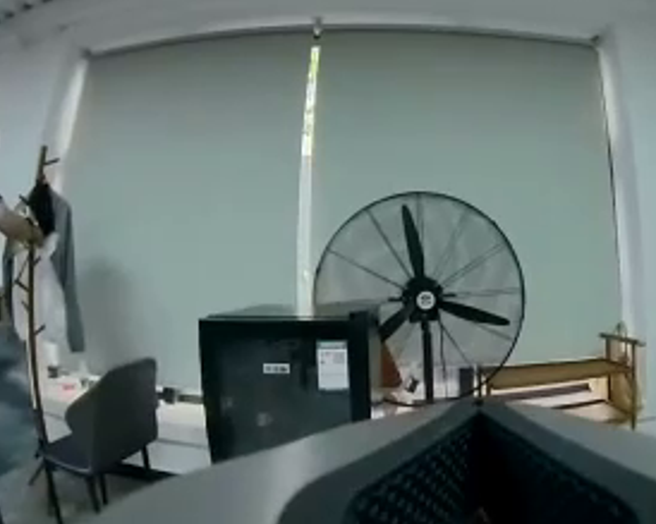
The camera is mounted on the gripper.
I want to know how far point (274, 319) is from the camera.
0.82 meters

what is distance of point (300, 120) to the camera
1.93 meters

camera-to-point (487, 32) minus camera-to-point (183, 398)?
-0.38 meters

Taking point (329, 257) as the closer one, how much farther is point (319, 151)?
0.63 meters

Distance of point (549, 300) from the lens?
1.58 meters

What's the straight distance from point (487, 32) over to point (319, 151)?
1.19 meters

